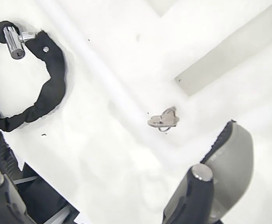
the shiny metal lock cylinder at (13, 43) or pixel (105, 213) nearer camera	shiny metal lock cylinder at (13, 43)
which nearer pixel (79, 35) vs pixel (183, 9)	pixel (183, 9)
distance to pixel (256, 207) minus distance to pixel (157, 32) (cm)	5.6
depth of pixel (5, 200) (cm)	6.7
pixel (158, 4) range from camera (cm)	16.1
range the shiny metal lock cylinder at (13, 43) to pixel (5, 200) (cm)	22.8
